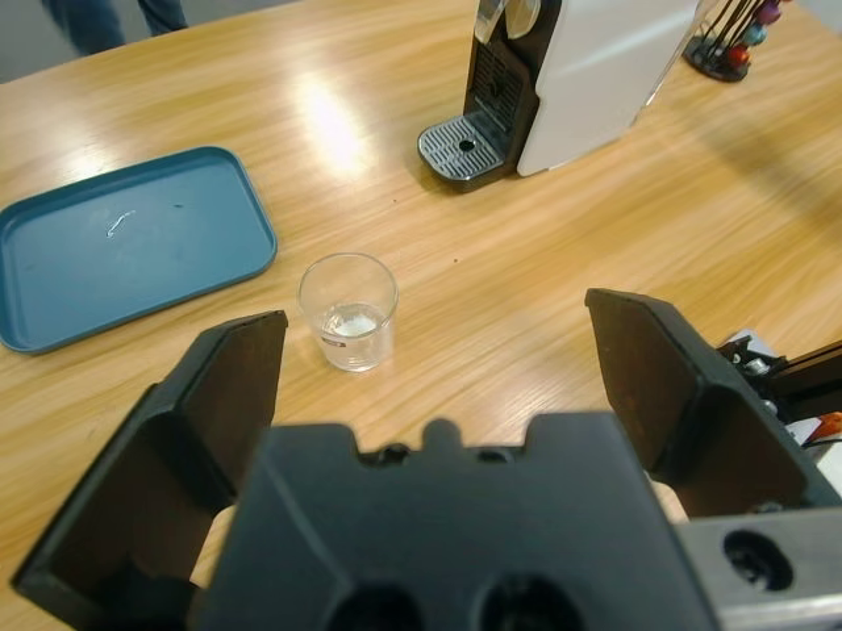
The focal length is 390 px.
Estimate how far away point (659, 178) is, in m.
0.476
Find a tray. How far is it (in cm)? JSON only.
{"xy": [103, 250], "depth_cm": 36.2}
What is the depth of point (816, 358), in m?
0.299
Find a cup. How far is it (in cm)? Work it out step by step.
Position in the image: (346, 289)
Endpoints: (329, 256), (381, 361)
Size in pixels = sqrt((381 - 329)**2 + (361 - 256)**2) = 117 px
Actual size ~ 9.8 cm
Distance from the camera = focal length * actual size / size in pixels = 390 * 9.8 / 117 = 32.7 cm
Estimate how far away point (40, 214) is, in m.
0.370
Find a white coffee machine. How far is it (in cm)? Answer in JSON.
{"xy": [566, 71], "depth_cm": 34.0}
